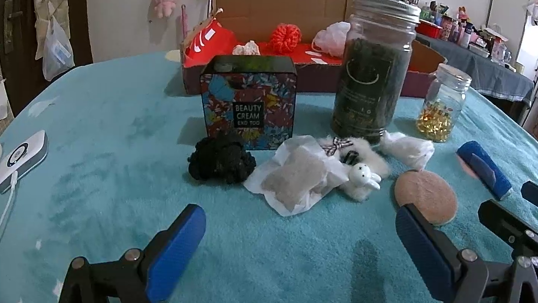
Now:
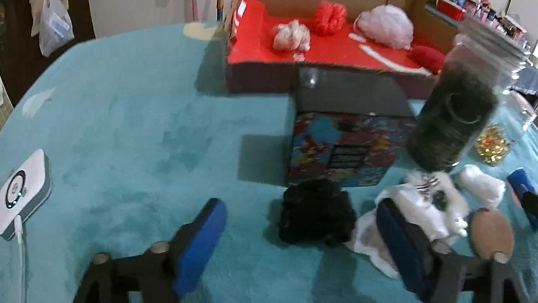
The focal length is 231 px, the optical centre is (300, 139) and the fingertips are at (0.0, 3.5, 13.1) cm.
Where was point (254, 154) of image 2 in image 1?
[194, 128]
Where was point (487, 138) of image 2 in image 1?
[426, 115]
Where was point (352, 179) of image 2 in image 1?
[261, 140]
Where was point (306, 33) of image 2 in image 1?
[255, 48]
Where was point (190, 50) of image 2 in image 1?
[166, 68]
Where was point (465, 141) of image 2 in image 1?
[375, 104]
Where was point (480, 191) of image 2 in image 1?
[402, 151]
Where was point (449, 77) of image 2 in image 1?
[347, 49]
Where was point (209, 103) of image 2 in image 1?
[171, 101]
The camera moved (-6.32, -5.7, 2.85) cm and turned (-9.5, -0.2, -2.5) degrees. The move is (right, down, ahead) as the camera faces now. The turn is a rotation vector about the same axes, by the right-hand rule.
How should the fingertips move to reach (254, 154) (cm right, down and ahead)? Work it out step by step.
Same point in image 1: (194, 128)
Lens distortion: small
Corrected for the turn = (194, 128) rotated by (9.5, 0.2, 2.5) degrees = (194, 84)
Parallax in y = 84 - 154 = -70 px
Pixels from centre = 84 - 139 = -55 px
Depth = (focal length * move down - pixels from centre * move ahead) / parallax = (231 * (-5.7) - (-55) * 2.85) / (-70) = (-1316.7 - (-156.75)) / (-70) = -1159.95 / (-70) = 16.6 cm
Right of the camera = (x - centre x) * depth / focal length = (254 - 300) * 16.6 / 231 = -3.3 cm
Down from the camera = (y - centre y) * depth / focal length = (154 - 139) * 16.6 / 231 = 1.1 cm
Offset = (right, down, depth) - fingertips = (-3.3, 1.1, 16.6) - (0.0, 3.5, 13.1) = (-3.3, -2.4, 3.5) cm
Between the fingers? no
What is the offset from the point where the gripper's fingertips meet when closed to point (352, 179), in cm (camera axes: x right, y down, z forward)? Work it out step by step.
Same point in image 1: (261, 140)
Lens distortion: small
Corrected for the turn = (261, 140) rotated by (9.5, 0.2, 2.5) degrees = (262, 100)
Parallax in x = 262 - 352 = -90 px
Pixels from centre = 262 - 300 = -38 px
Depth = (focal length * move right - pixels from centre * move ahead) / parallax = (231 * (-6.32) - (-38) * 2.85) / (-90) = (-1459.92 - (-108.3)) / (-90) = -1351.62 / (-90) = 15.0 cm
Right of the camera = (x - centre x) * depth / focal length = (352 - 300) * 15.0 / 231 = 3.4 cm
Down from the camera = (y - centre y) * depth / focal length = (179 - 139) * 15.0 / 231 = 2.6 cm
Offset = (right, down, depth) - fingertips = (3.4, 2.6, 15.0) - (0.0, 3.5, 13.1) = (3.4, -0.9, 1.9) cm
Between the fingers? no
